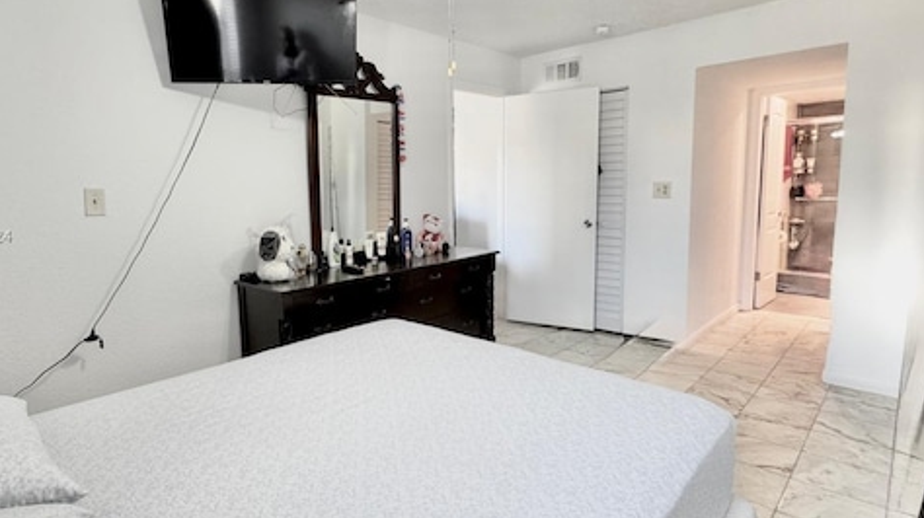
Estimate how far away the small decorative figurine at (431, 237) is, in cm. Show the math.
Endpoints: (431, 213), (431, 255)
Actual span ≈ 28.0 cm
Span in pixels = 255 - 213 = 42 px
Focal length ≈ 530 px
Depth = focal length × actual span / span in pixels = 530 × 28.0 / 42 = 353.3 cm
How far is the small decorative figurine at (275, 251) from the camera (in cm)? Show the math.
Endpoints: (275, 225), (275, 283)
Actual span ≈ 28.5 cm
Span in pixels = 283 - 225 = 58 px
Depth = focal length × actual span / span in pixels = 530 × 28.5 / 58 = 260.4 cm
